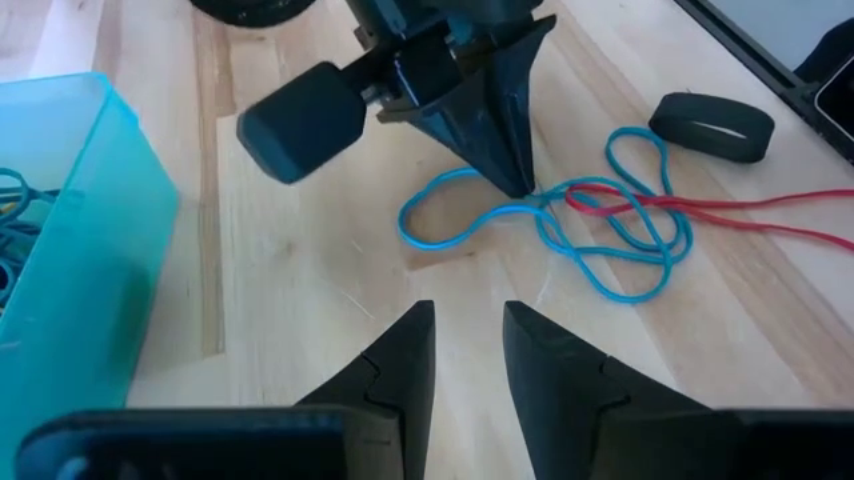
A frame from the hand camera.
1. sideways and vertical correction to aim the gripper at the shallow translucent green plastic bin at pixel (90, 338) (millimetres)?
left: 141 millimetres, down: 35 millimetres
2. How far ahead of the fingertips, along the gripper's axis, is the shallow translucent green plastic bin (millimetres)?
about 45 millimetres
